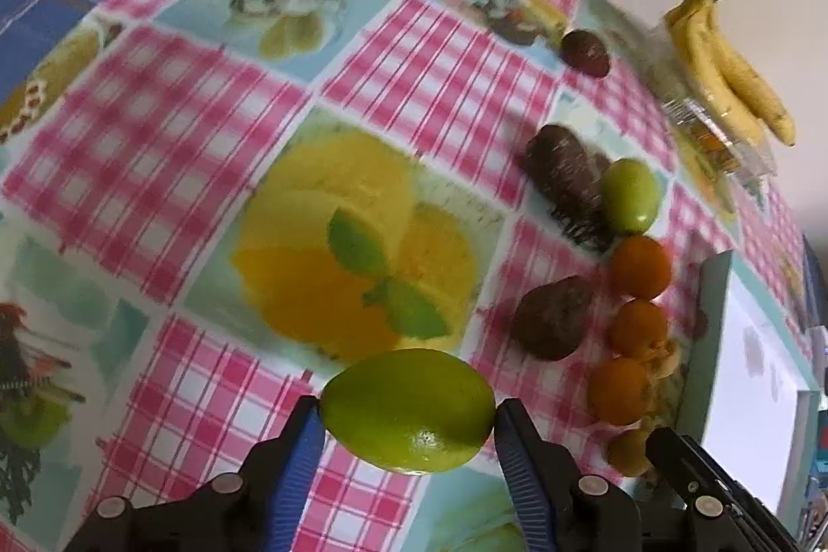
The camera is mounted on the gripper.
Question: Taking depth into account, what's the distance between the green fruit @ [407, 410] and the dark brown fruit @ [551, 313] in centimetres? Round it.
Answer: 9 cm.

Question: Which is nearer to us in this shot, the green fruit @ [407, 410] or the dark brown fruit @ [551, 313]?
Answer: The green fruit.

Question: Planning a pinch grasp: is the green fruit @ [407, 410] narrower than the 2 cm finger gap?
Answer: No.

